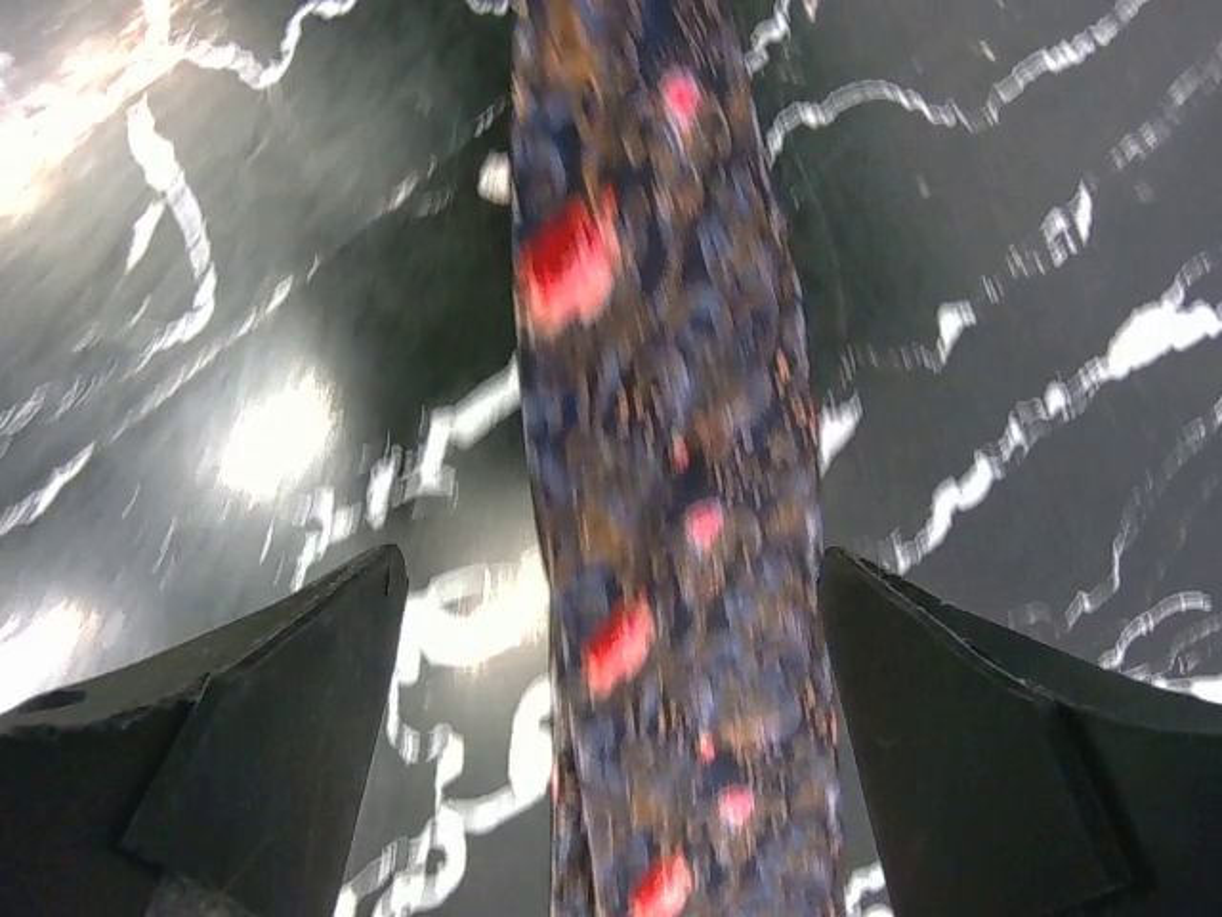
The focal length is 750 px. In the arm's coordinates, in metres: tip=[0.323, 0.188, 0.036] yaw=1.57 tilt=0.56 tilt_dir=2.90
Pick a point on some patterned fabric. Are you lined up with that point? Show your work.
Patterned fabric: at (669, 409)
Spot straight below the gripper: (601, 535)
Error right in the picture ≈ 0.015 m
Error up in the picture ≈ 0.027 m
Picture right, in the arm's axes = (cos(yaw), sin(yaw)) = (cos(1.57), sin(1.57)) = (0.001, 1.000)
Picture up, in the arm's axes = (-sin(yaw), cos(yaw)) = (-1.000, 0.001)
Move = error right * picture right + error up * picture up = 0.015 * (0.001, 1.000) + 0.027 * (-1.000, 0.001) = (-0.027, 0.015) m
New position = tip + move = (0.323, 0.188) + (-0.027, 0.015) = (0.296, 0.203) m
Length of the move = sqrt((-0.027)^2 + 0.015^2) = 0.031 m
Lined up (within 0.02 m)? 0.031 >= 0.02, so no
